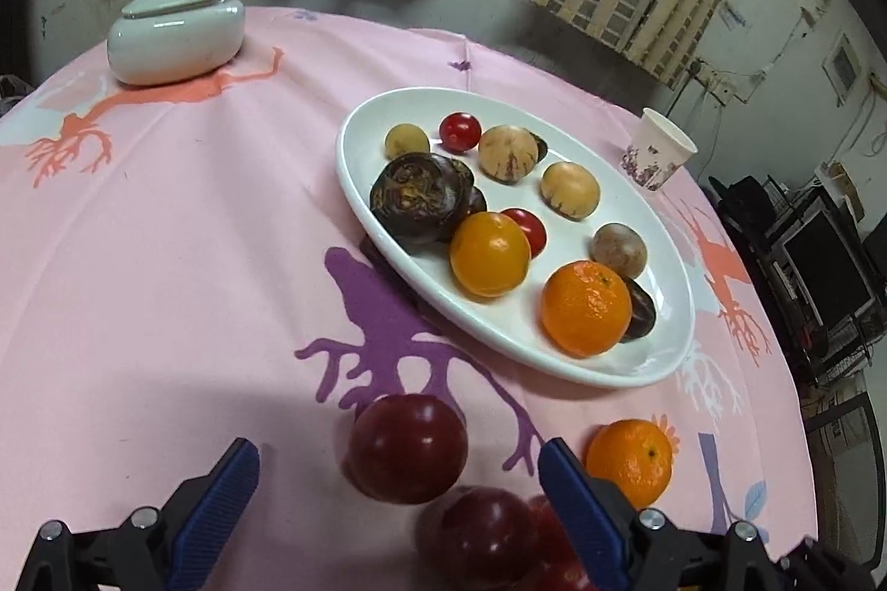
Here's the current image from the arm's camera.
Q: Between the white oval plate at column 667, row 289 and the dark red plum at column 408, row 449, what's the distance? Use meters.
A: ~0.227 meters
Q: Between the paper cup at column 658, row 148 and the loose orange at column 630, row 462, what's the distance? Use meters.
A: ~0.324 meters
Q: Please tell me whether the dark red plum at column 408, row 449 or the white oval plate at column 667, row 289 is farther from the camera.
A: the white oval plate
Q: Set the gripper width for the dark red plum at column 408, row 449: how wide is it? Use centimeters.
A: ~3.9 centimeters
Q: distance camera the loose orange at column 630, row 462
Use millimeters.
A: ~131 millimeters
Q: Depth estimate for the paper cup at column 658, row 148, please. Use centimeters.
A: ~27.3 centimeters
